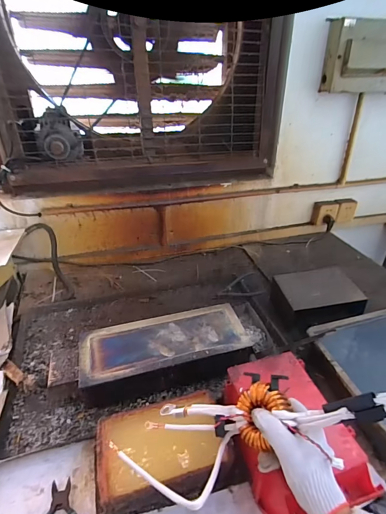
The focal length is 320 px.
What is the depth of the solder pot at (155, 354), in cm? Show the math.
Opposite edges: (77, 381), (250, 336)
Actual span: about 38.8 cm
Apparent span = sqrt((250 - 77)^2 + (381 - 336)^2) = 179 px
Distance from the camera = focal length * actual span / apparent span = 320 * 38.8 / 179 = 69.4 cm
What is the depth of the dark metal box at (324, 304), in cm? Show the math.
Opposite edges: (275, 310), (355, 284)
Actual span: about 23.2 cm
Apparent span = sqrt((355 - 275)^2 + (310 - 284)^2) = 84 px
Distance from the camera = focal length * actual span / apparent span = 320 * 23.2 / 84 = 88.4 cm
